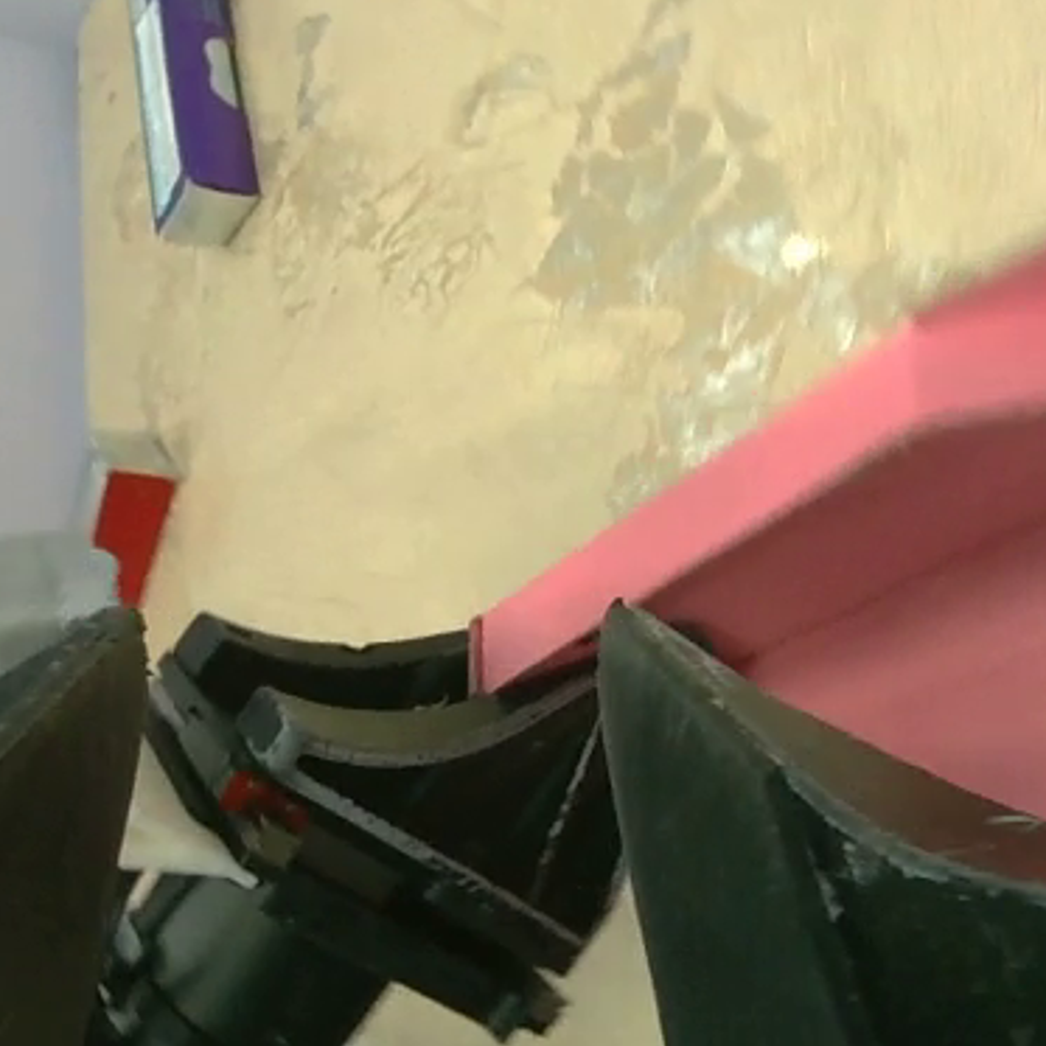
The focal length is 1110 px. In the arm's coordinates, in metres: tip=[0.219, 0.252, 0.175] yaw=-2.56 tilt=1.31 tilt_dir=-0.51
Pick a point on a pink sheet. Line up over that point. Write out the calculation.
Pink sheet: pixel (974, 553)
Where the gripper would land: (1043, 648)
Offset right in the image ≈ -0.012 m
Offset up in the image ≈ 0.021 m
Image right, in the arm's axes = (cos(yaw), sin(yaw)) = (cos(-2.56), sin(-2.56)) = (-0.836, -0.549)
Image up, in the arm's axes = (-sin(yaw), cos(yaw)) = (0.549, -0.836)
Move = offset right × image right + offset up × image up = -0.012 × (-0.836, -0.549) + 0.021 × (0.549, -0.836) = (0.022, -0.011) m
Target = tip + move = (0.219, 0.252) + (0.022, -0.011) = (0.241, 0.241) m
Length of the move = √(0.022² + (-0.011)²) = 0.025 m
Already lined up (within 0.02 m)? 0.025 ≥ 0.02, so no
